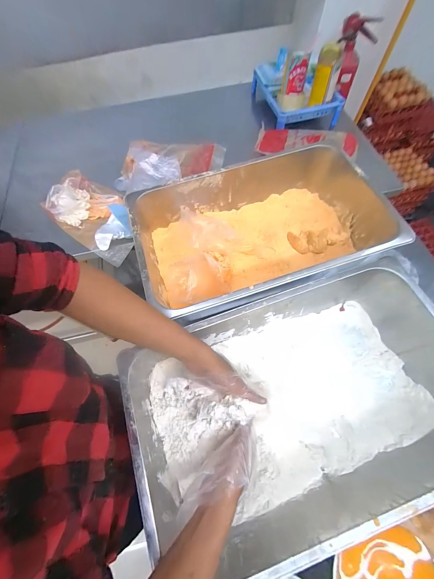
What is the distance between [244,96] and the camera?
920 millimetres

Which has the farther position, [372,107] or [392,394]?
[372,107]

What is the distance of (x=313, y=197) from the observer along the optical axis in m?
0.69

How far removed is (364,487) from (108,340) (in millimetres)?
1482

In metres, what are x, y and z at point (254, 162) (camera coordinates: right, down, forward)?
(0.090, -0.306, 0.577)

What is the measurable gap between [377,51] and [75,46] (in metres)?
1.18

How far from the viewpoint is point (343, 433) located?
450 millimetres

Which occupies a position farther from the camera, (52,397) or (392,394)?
(392,394)

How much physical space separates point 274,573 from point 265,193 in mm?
729

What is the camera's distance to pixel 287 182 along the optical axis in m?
0.66

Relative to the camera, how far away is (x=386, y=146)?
1.45m

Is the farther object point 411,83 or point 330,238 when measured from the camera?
point 411,83

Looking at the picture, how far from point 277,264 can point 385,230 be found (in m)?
0.24

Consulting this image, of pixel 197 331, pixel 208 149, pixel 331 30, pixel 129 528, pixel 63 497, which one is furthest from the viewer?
pixel 331 30

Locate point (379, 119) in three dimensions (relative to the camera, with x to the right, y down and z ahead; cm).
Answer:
(87.4, -91.4, 128.4)

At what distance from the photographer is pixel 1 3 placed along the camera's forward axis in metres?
0.75

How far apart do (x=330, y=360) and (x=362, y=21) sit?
1247mm

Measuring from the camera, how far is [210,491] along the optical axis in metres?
0.32

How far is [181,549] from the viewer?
272 millimetres

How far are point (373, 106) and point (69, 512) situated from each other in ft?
5.98

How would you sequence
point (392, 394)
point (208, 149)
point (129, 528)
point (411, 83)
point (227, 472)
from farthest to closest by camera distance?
point (411, 83) > point (208, 149) > point (129, 528) > point (392, 394) > point (227, 472)

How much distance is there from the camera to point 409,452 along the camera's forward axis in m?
0.40

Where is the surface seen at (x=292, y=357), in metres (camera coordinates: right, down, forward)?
(0.165, 0.149, 0.524)
